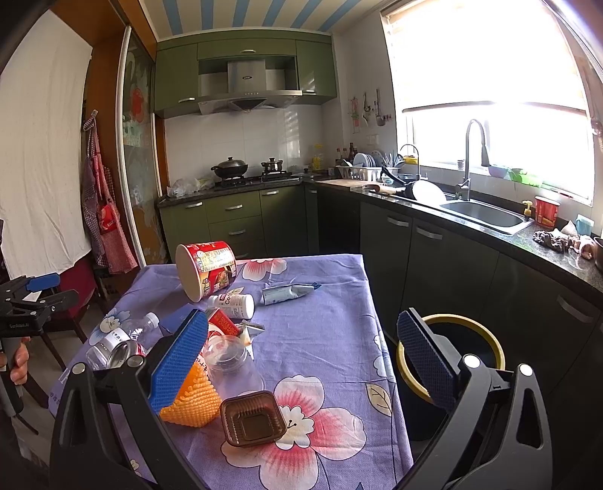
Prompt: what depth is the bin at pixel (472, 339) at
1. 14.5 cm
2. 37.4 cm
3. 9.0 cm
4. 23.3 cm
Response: 2.

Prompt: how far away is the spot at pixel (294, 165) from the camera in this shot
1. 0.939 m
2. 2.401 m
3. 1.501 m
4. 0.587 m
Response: 2.

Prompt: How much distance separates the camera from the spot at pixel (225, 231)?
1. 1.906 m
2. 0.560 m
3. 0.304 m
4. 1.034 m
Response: 1.

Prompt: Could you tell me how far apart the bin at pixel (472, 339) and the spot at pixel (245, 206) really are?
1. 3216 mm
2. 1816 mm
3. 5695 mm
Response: 2.

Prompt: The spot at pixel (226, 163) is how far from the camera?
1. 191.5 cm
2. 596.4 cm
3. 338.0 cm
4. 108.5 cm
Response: 1.

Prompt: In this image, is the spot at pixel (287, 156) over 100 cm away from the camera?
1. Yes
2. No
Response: 1.

